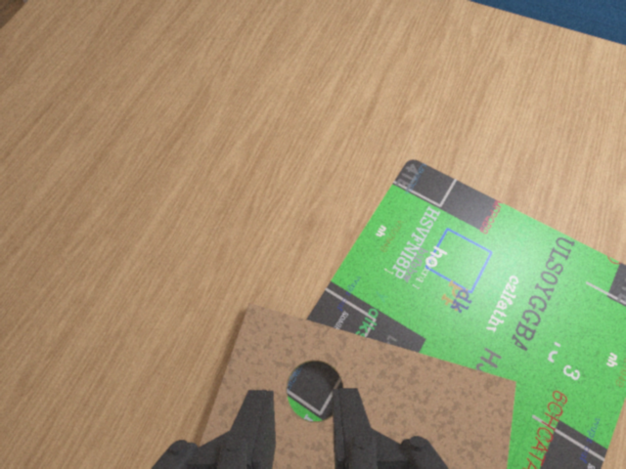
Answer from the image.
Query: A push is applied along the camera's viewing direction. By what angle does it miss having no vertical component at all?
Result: 69°
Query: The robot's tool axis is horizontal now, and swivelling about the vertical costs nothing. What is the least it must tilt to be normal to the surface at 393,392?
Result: 90°
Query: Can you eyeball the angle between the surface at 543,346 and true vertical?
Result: 90°
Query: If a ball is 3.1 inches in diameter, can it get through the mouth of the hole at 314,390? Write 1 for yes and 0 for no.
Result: 0
